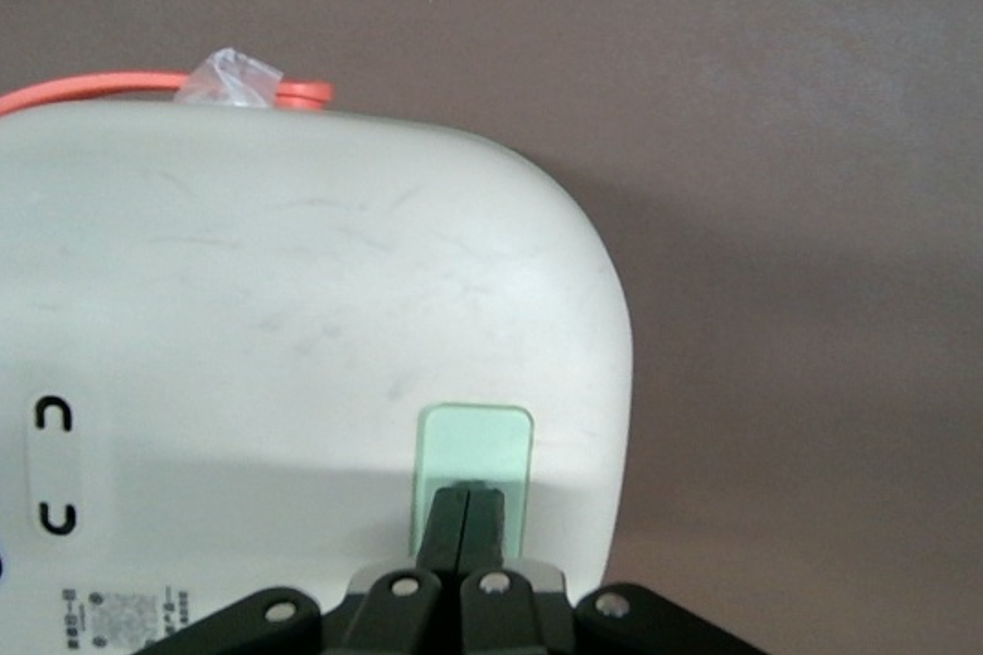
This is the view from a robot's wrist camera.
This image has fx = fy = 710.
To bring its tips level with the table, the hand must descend 18.7cm.
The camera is 32.9cm above the table.
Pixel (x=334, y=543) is 17.8cm above the table.
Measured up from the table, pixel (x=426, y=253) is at 17.7cm.
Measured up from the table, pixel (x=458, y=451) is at 17.8cm.
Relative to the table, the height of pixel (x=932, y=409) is 0.0cm.
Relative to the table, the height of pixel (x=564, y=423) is 17.6cm.
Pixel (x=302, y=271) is 17.7cm above the table.
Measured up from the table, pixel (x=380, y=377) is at 17.8cm.
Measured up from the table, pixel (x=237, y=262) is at 17.7cm.
